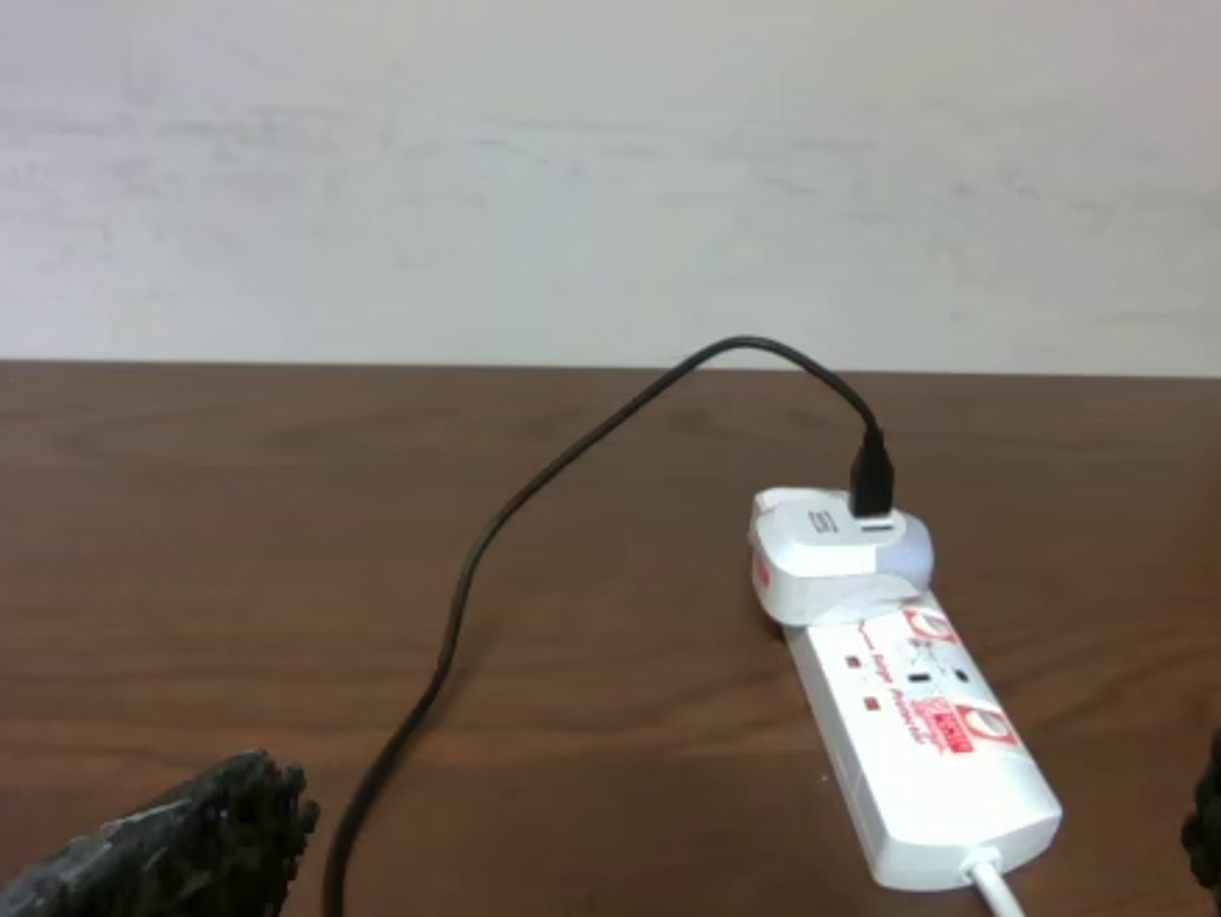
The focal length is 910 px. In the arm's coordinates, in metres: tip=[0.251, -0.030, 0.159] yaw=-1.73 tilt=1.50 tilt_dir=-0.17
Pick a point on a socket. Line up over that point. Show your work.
Socket: at (910, 728)
Where the gripper would land: below the picture
Offset right in the picture ≈ 0.074 m
Offset up in the picture ≈ 0.170 m
Picture right, in the arm's axes = (cos(yaw), sin(yaw)) = (cos(-1.73), sin(-1.73)) = (-0.159, -0.987)
Picture up, in the arm's axes = (-sin(yaw), cos(yaw)) = (0.987, -0.159)
Move = offset right × picture right + offset up × picture up = 0.074 × (-0.159, -0.987) + 0.170 × (0.987, -0.159) = (0.156, -0.100) m
Goal = tip + move = (0.251, -0.030) + (0.156, -0.100) = (0.407, -0.130) m
Distance to move = √(0.156² + (-0.100)²) = 0.185 m
Lined up to begin with (within 0.02 m)? 0.185 ≥ 0.02, so no
